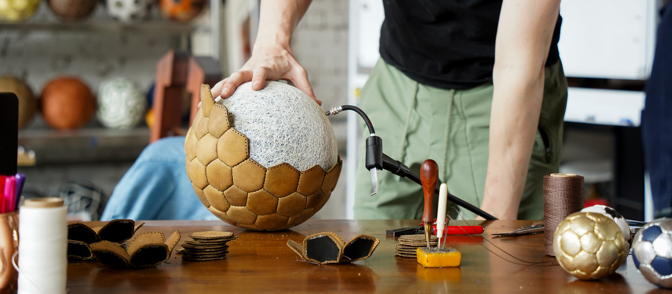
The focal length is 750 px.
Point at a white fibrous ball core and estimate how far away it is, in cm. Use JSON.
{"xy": [283, 126], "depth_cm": 104.4}
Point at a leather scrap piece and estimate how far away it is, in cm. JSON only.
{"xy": [334, 248], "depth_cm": 93.7}
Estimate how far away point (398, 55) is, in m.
1.549
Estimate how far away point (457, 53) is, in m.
1.448
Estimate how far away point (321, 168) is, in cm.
107.4
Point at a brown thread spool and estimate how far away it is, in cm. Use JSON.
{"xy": [559, 203], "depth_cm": 97.1}
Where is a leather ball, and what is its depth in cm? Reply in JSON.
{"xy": [248, 177], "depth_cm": 103.1}
